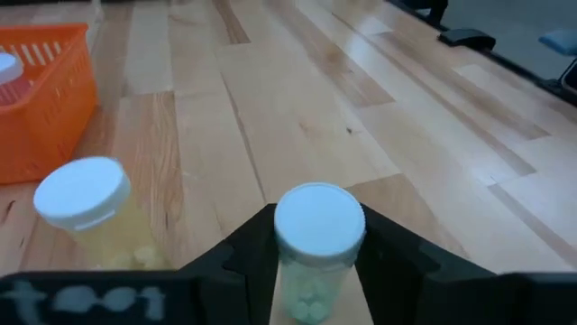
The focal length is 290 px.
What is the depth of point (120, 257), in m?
0.113
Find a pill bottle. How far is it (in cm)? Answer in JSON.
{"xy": [319, 236], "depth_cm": 8.3}
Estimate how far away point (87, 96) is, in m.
0.209
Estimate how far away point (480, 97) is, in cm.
25.3
